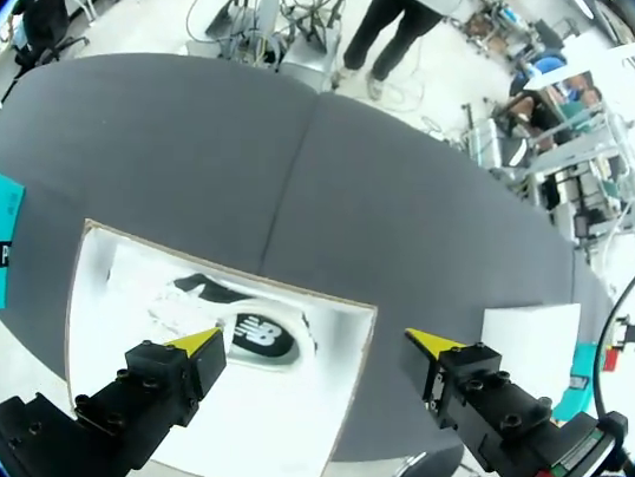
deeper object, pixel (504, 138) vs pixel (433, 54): Pixel (433, 54).
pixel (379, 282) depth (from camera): 39.3 centimeters.
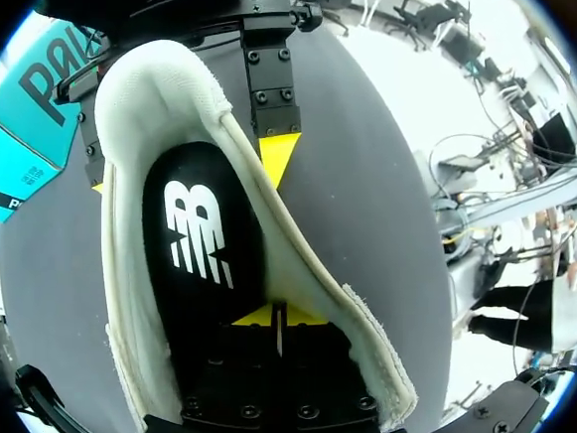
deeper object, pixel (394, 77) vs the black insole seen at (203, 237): Pixel (394, 77).
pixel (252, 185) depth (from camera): 8.4 centimeters.
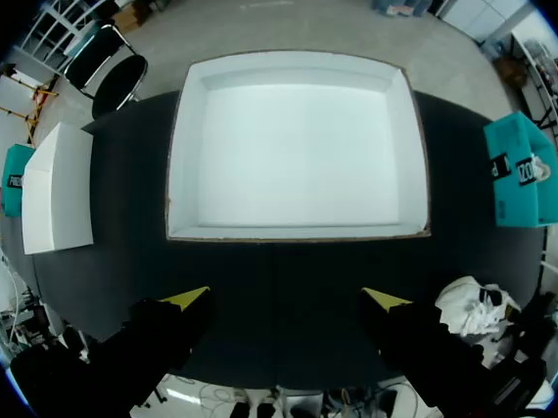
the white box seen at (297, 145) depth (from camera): 35.3 centimeters.
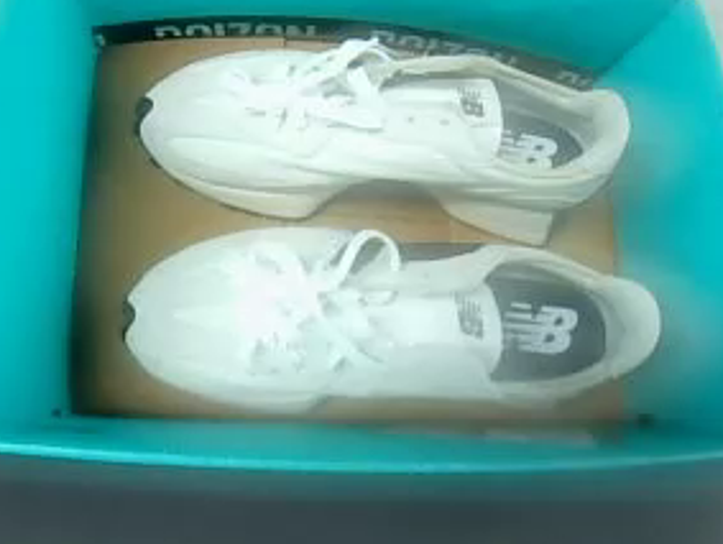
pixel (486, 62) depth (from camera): 29.3 centimeters.
